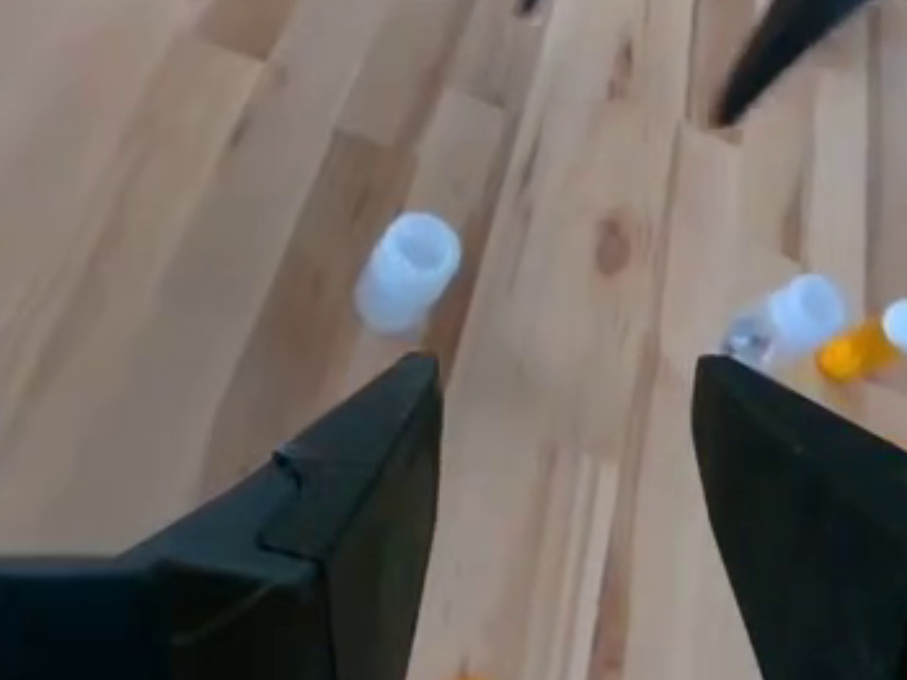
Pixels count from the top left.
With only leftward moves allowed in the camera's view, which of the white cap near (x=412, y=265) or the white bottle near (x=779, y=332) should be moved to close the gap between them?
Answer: The white bottle
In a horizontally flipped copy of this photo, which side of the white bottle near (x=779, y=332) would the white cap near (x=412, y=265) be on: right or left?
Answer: Right
